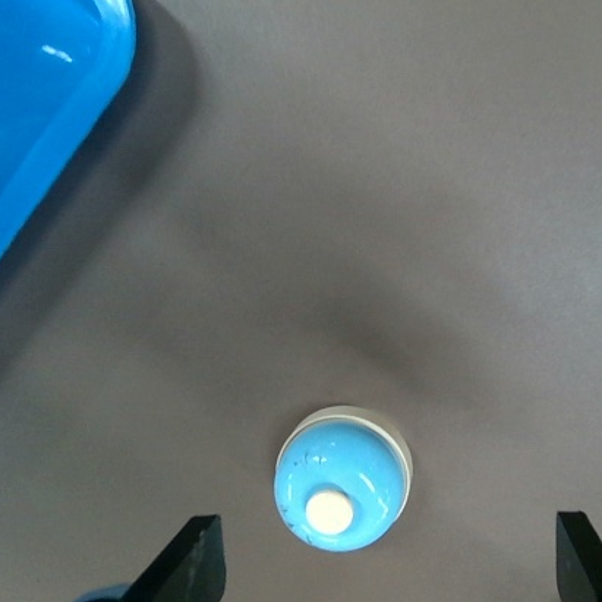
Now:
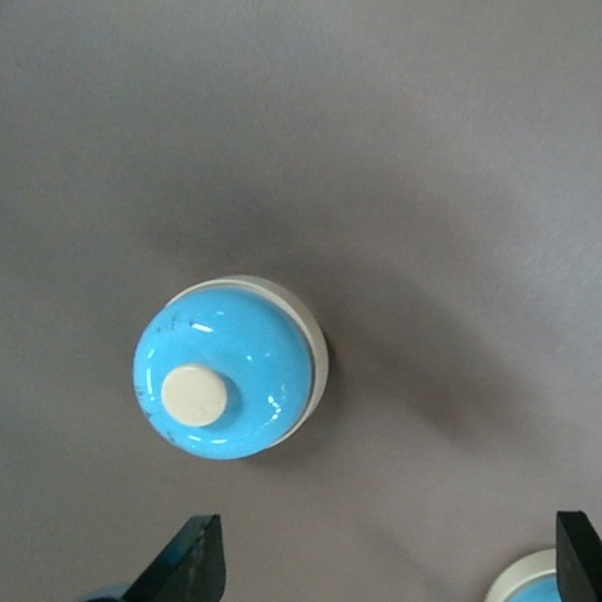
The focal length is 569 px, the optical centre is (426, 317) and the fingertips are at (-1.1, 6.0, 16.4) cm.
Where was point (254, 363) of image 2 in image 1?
[364, 478]
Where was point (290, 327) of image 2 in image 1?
[382, 443]
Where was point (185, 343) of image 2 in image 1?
[315, 472]
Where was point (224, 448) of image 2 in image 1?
[356, 542]
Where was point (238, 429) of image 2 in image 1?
[362, 529]
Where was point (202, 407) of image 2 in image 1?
[337, 521]
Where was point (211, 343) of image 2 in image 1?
[333, 470]
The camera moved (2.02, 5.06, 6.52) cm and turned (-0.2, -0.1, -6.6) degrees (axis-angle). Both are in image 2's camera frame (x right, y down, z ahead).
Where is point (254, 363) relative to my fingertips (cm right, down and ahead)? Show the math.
Same point in image 1: (364, 478)
Lens distortion: small
Without the rotation = (364, 478) rotated by (0.2, 0.1, 6.6) degrees = (347, 468)
Parallax in y = 468 − 363 = 105 px
Pixels from centre = 468 − 317 = 151 px
Depth = (focal length × move down − pixels from centre × move ahead) / parallax = (569 × 5.06 − 151 × 6.52) / 105 = (2879.14 − 984.52) / 105 = 1894.62 / 105 = 18.0 cm
Right of the camera = (x − centre x) × depth / focal length = (254 − 426) × 18.0 / 569 = -5.4 cm
Down from the camera = (y − centre y) × depth / focal length = (363 − 317) × 18.0 / 569 = 1.5 cm
Offset = (right, down, depth) − fingertips = (-5.4, 1.5, 18.0) − (-1.1, 6.0, 16.4) = (-4.3, -4.5, 1.6) cm
Between the fingers? no
